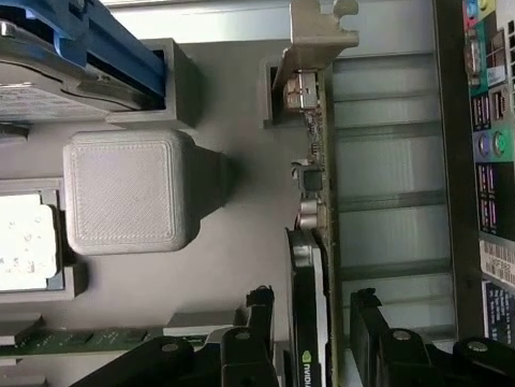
The distance of the spot at [506, 300] from the cpu at [13, 246] is about 26.4cm.
The distance from the camera to the spot at [450, 69] is 21.3cm.
Of the spot at [117, 221] and the grey parts tray at [239, 246], the lower depth value goes to the spot at [117, 221].
